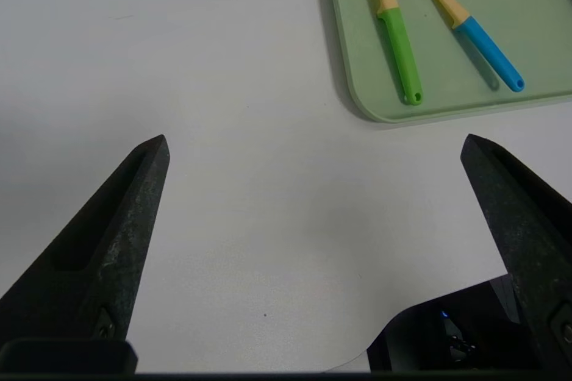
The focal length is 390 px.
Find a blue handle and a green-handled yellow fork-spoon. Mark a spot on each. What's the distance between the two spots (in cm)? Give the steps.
Blue handle: at (469, 28), depth ≈ 32.6 cm
Green-handled yellow fork-spoon: at (399, 37), depth ≈ 30.4 cm
Difference in the image plane ≈ 6.7 cm
Depth difference = 32.6 - 30.4 = 2.2 cm
Straight-line distance = sqrt(difference in the image plane^2 + depth difference^2) = sqrt(6.7^2 + 2.2^2) = 7.1 cm
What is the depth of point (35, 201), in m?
0.23
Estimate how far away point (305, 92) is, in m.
0.29
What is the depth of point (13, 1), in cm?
23.9
